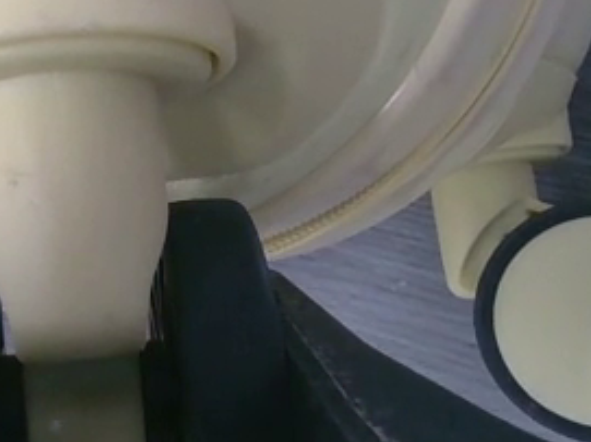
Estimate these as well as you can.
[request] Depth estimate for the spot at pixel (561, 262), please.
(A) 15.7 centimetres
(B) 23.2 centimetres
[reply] B
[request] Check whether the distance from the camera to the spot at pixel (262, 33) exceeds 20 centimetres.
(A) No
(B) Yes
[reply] A
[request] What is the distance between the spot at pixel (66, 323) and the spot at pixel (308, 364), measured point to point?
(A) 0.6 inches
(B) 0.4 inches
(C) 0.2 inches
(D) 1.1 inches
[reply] D
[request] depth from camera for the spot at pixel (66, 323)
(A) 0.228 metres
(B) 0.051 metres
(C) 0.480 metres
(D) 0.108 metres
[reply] D
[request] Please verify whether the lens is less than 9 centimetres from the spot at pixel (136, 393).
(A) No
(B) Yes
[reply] A
